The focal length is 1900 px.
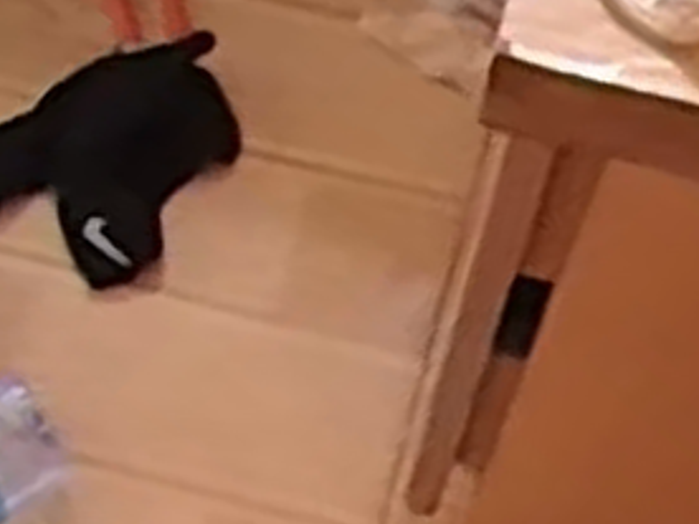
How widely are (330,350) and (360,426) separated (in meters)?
0.050

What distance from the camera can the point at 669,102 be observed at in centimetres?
50.0

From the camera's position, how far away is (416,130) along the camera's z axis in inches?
41.81

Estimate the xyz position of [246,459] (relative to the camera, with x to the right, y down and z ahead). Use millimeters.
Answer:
(-53, 102, 975)

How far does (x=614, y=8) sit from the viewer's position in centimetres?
51.8

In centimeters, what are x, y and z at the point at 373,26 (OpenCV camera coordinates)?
(1.4, -13.8, 112.3)

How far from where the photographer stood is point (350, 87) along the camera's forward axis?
42.50 inches

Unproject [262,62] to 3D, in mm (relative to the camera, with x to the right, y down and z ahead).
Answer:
(-50, -113, 1078)

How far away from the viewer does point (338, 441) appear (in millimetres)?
975

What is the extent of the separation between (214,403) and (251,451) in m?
0.036

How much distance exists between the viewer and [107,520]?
0.931 metres

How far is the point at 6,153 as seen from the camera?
1.056m

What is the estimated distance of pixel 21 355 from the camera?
3.295ft

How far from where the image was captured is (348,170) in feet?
3.481

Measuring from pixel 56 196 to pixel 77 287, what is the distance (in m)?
0.056

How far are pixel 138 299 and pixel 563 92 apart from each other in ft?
1.745
